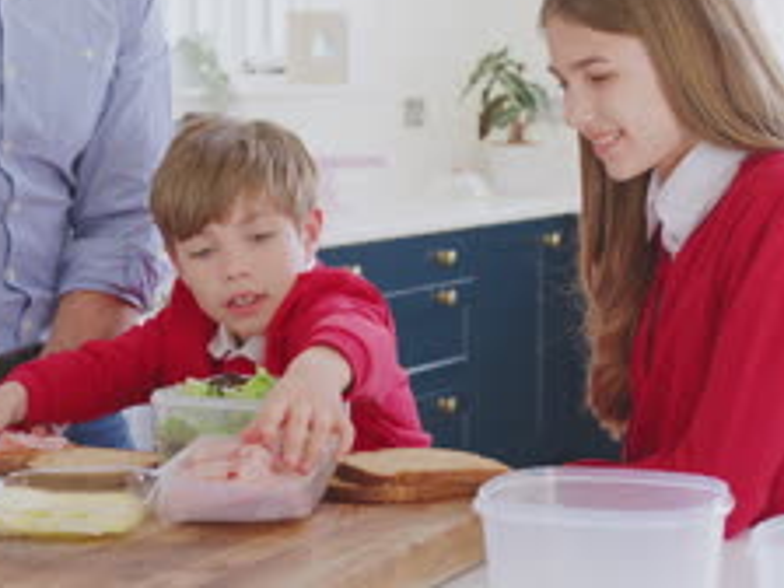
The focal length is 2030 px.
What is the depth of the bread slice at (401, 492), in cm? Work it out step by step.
Opposite edges: (326, 492), (472, 496)
True size ≈ 11.5 cm
Size in pixels = √((472 − 326)² + (496 − 492)²) = 146 px
Distance from the camera = focal length × true size / size in pixels = 2030 × 11.5 / 146 = 159.9 cm
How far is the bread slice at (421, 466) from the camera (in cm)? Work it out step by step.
Opposite edges: (340, 463), (509, 468)
True size ≈ 13.5 cm
Size in pixels = √((509 − 340)² + (468 − 463)²) = 169 px
Distance from the camera = focal length × true size / size in pixels = 2030 × 13.5 / 169 = 162.2 cm
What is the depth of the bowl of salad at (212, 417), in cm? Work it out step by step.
Opposite edges: (151, 425), (275, 383)
True size ≈ 10.9 cm
Size in pixels = √((275 − 151)² + (425 − 383)²) = 131 px
Distance from the camera = focal length × true size / size in pixels = 2030 × 10.9 / 131 = 168.9 cm
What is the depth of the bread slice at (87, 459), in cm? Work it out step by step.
Opposite edges: (33, 460), (158, 459)
True size ≈ 10.8 cm
Size in pixels = √((158 − 33)² + (460 − 459)²) = 125 px
Distance from the camera = focal length × true size / size in pixels = 2030 × 10.8 / 125 = 175.4 cm
